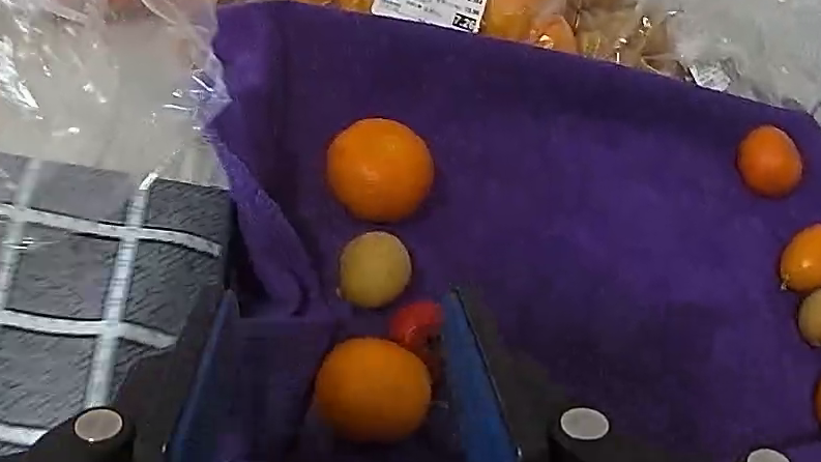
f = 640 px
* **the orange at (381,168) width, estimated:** 4 cm.
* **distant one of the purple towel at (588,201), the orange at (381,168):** The purple towel.
